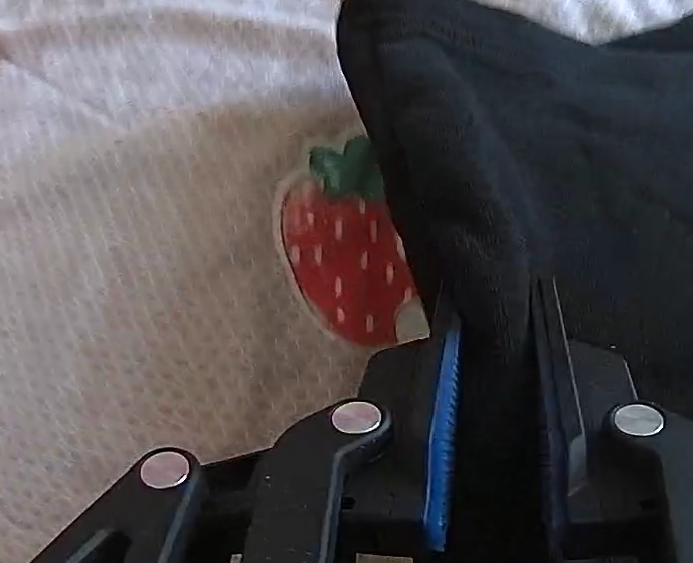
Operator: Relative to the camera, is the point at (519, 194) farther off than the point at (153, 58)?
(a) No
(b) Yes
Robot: a
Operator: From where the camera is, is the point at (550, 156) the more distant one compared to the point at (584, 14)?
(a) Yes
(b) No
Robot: b
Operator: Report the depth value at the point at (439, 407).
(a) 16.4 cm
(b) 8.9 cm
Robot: b
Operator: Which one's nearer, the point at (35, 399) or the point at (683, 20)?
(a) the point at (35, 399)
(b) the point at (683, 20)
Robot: a
